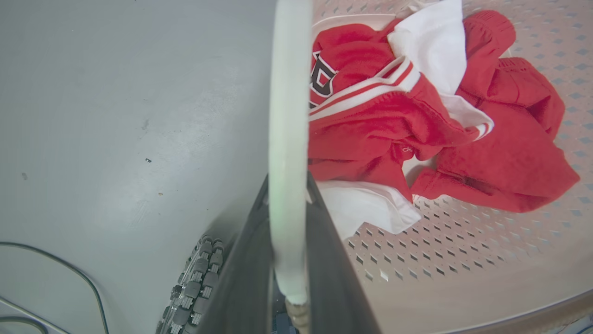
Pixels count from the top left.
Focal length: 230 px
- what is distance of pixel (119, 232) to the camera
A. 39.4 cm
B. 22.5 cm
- A.
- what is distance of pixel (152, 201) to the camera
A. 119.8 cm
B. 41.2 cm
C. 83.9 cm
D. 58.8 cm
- B.
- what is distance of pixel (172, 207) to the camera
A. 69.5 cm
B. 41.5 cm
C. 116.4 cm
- B.
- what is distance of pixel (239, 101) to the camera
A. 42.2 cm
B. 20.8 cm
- A.
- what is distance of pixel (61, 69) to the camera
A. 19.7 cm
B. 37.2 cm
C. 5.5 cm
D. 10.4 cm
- B.
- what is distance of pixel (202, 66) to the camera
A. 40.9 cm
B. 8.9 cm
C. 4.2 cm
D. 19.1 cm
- A.
